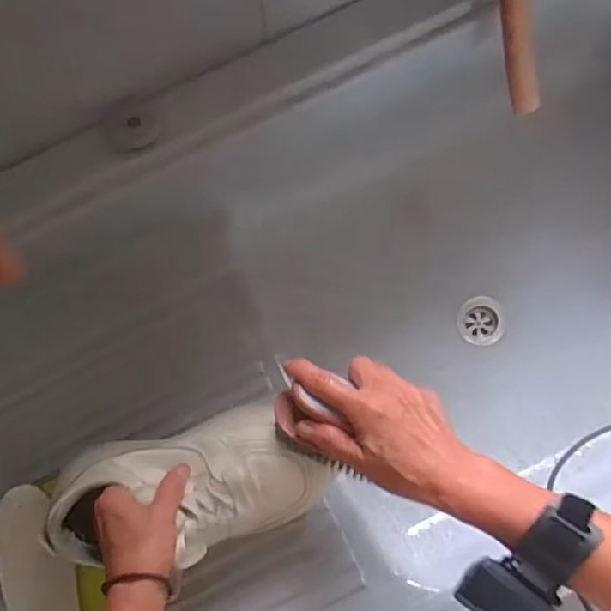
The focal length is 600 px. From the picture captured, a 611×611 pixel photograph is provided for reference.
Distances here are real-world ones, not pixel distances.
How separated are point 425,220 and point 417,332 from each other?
0.445 ft

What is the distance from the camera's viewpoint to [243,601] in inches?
19.77

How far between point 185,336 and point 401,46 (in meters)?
0.339

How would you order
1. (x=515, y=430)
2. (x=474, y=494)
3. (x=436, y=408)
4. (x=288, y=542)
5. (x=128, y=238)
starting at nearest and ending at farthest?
1. (x=474, y=494)
2. (x=436, y=408)
3. (x=288, y=542)
4. (x=128, y=238)
5. (x=515, y=430)

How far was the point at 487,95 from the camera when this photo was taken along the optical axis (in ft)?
2.467

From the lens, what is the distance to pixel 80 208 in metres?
0.603

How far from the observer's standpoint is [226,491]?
44.9 cm

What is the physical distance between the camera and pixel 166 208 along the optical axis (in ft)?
1.988

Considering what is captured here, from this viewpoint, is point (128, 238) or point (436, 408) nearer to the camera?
point (436, 408)

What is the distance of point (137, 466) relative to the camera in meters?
0.460

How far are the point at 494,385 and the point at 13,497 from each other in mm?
550

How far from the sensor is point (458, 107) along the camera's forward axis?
0.755m

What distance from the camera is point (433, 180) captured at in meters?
0.770

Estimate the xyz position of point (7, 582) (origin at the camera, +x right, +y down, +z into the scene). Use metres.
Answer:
(-0.272, 0.254, 0.503)

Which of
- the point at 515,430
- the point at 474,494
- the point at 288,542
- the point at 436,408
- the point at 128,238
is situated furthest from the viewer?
the point at 515,430

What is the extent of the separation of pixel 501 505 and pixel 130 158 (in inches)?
17.73

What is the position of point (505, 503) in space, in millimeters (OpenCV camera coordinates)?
(128, 129, 364)

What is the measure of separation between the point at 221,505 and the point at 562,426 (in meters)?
0.453

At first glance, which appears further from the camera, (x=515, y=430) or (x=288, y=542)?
(x=515, y=430)

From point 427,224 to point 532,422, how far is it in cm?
27.4

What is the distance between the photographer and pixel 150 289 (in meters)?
0.617

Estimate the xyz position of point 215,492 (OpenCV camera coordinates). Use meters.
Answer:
(-0.071, 0.150, 0.450)
